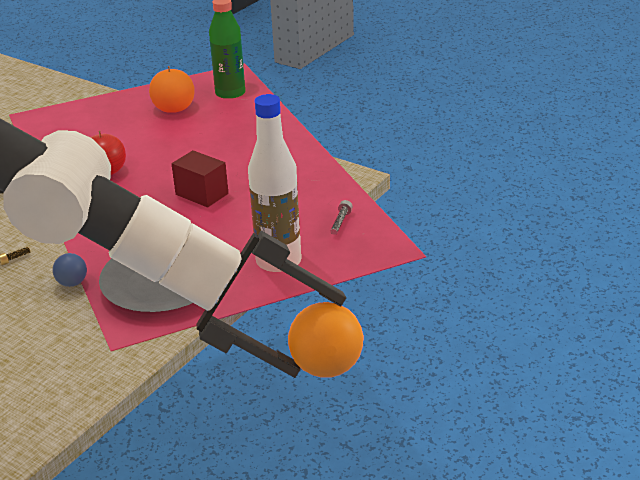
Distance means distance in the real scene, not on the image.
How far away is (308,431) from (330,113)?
135.9 cm

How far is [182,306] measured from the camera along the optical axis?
4.104 ft

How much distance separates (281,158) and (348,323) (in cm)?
32.0

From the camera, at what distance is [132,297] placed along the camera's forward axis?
1.29 metres

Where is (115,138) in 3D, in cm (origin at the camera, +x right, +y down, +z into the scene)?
(-30.3, -15.0, 153.0)

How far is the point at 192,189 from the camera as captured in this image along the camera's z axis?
146.5 centimetres

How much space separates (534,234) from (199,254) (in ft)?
5.76

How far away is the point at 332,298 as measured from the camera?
1.00 m

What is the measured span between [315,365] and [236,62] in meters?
0.84

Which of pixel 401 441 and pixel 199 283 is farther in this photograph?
pixel 401 441

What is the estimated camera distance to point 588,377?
215.4 centimetres

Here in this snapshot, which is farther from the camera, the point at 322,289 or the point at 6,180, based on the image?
the point at 322,289

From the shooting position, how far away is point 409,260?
1341mm

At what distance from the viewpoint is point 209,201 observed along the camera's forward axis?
4.798 ft

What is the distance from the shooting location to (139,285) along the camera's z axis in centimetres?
131.0

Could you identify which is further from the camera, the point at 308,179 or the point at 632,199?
the point at 632,199

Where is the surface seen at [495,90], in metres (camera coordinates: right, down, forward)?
(0.554, -0.472, 3.261)
